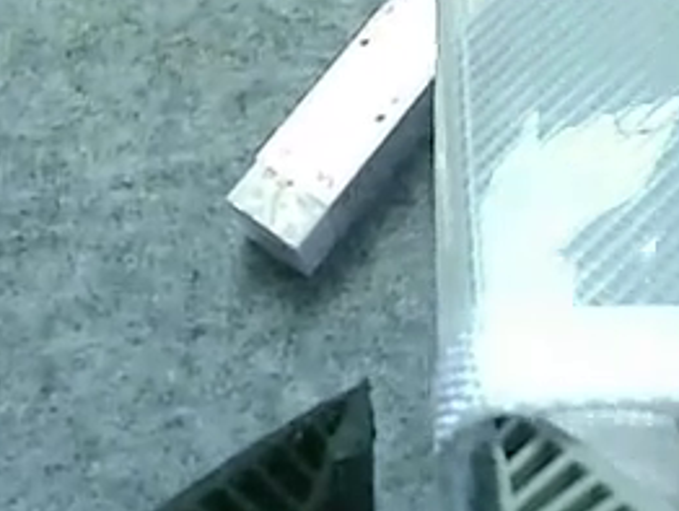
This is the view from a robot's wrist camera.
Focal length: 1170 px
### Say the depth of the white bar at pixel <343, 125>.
~194 mm.

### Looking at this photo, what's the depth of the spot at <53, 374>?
~202 mm.

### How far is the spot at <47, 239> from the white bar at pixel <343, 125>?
~58 mm.

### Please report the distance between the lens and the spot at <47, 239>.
~211 mm.

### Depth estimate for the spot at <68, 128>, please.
~219 mm.

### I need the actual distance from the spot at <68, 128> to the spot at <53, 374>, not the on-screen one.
~47 mm.

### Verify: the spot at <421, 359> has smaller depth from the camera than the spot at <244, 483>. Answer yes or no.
No.

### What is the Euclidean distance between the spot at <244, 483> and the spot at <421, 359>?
~80 mm.

